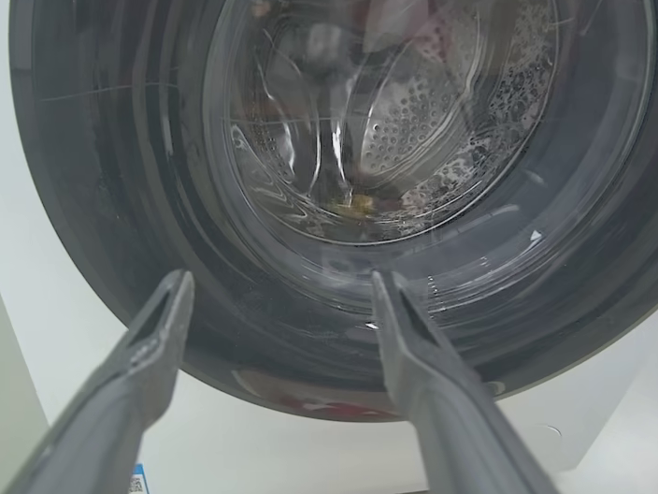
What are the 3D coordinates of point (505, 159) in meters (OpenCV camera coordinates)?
(0.133, -0.066, 0.367)

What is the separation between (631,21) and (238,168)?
26.4 centimetres

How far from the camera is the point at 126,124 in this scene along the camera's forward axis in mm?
250

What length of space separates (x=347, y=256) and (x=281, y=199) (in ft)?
0.234

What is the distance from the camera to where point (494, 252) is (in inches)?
14.75

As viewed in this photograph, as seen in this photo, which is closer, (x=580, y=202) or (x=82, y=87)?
(x=82, y=87)

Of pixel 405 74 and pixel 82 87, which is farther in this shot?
pixel 405 74

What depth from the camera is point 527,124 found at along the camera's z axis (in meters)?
0.356

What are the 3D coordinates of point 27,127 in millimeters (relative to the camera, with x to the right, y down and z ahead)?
(-161, -65, 231)

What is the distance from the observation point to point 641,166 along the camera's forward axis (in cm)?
33.2

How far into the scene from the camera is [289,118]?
323 millimetres

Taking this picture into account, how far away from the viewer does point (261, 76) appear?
30.0cm

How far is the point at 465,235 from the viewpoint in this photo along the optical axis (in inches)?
14.93

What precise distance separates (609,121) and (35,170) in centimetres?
36.9

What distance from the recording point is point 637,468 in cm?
70.3

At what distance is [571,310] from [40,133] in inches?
15.38

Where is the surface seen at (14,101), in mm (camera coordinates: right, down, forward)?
(-163, -76, 223)

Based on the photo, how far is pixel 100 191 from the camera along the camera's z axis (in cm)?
26.2

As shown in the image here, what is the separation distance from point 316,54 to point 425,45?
0.077 m

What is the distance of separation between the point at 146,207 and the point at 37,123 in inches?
2.99

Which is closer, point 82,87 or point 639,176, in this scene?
point 82,87
